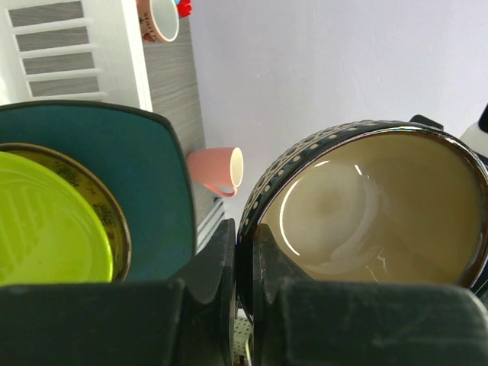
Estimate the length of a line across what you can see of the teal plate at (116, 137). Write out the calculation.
True span ≈ 16.9 cm
Edge pixels: (25, 102), (195, 239)
Span in pixels = sqrt((195 - 25)^2 + (239 - 102)^2) = 218 px
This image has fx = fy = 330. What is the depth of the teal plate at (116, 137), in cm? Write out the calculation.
Depth = focal length * true span / span in pixels = 330 * 16.9 / 218 = 25.6 cm
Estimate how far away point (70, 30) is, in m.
0.306
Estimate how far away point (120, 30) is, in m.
0.282
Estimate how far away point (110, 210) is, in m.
0.256
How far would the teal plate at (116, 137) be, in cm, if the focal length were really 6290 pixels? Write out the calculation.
Depth = focal length * true span / span in pixels = 6290 * 16.9 / 218 = 487.6 cm
